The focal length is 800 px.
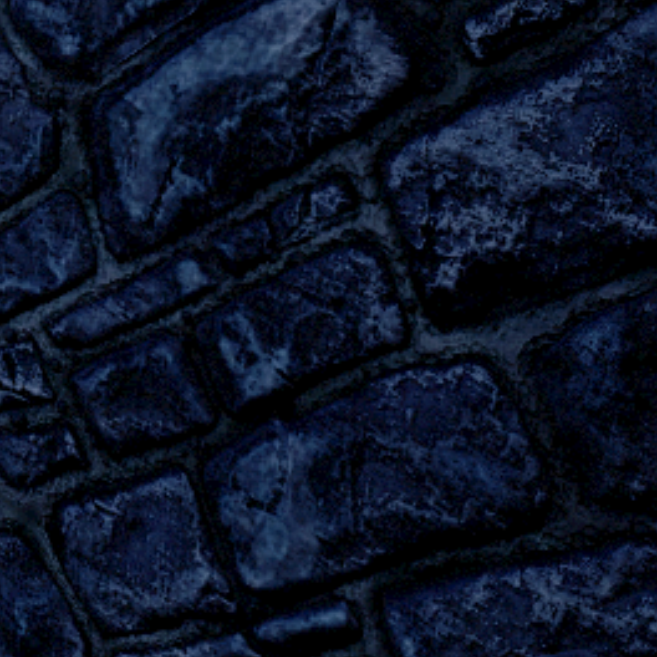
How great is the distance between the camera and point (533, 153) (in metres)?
2.22

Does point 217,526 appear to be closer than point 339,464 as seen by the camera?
No

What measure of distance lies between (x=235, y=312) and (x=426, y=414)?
2.30ft

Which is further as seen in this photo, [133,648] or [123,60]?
[133,648]

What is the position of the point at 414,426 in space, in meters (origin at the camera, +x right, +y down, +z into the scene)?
(0.25, 0.30, 2.50)

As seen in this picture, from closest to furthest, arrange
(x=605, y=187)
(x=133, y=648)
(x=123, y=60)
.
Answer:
(x=605, y=187) < (x=123, y=60) < (x=133, y=648)

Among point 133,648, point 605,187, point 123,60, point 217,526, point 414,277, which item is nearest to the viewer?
point 605,187

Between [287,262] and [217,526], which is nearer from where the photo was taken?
[287,262]

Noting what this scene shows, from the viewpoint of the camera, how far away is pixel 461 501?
8.19 ft

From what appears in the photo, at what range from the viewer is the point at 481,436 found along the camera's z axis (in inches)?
95.8

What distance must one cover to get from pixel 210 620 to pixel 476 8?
7.33 ft

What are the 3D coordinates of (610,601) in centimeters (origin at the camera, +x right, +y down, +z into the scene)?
(80, 78, 240)

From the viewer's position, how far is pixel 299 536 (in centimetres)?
272

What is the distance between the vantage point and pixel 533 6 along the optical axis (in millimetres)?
2151

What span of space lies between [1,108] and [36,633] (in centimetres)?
214

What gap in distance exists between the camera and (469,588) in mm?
2545

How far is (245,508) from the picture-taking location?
9.09 ft

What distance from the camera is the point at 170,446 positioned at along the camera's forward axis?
9.27ft

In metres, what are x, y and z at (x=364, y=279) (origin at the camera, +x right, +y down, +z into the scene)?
(0.10, -0.15, 2.46)

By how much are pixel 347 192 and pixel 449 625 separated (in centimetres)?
140

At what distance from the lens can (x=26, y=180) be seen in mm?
2815

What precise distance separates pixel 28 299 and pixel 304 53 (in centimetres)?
139

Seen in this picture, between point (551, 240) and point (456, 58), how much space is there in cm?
56
